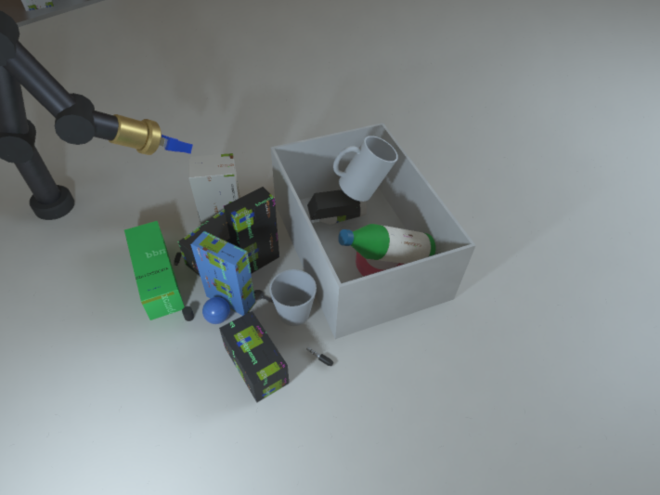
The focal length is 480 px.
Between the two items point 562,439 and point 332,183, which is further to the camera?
point 332,183

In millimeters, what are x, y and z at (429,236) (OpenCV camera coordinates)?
(201, -23, 969)

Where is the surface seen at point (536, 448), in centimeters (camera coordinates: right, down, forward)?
(34.0, 33.0, 78.9)

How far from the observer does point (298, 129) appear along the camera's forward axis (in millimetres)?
1320

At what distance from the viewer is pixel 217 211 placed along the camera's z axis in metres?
1.03

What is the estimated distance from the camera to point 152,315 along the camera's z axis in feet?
2.99

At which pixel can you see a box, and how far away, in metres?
(153, 270), 0.915 metres

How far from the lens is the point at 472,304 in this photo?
3.175 feet

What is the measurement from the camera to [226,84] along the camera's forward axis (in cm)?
145.5

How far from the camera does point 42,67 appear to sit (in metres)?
0.85

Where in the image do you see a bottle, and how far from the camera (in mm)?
[389,243], 892 mm

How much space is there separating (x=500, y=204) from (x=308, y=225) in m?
0.54

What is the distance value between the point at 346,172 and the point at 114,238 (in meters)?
0.53

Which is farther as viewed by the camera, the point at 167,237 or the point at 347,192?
the point at 167,237

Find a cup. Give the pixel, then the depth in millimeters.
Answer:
(293, 294), 946 millimeters

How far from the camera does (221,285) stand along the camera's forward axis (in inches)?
34.96

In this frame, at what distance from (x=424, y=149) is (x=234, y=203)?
61.6 cm

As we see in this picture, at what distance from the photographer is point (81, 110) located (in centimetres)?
87.6

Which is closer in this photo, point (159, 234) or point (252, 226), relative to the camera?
point (252, 226)

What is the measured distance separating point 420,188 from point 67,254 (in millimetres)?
755
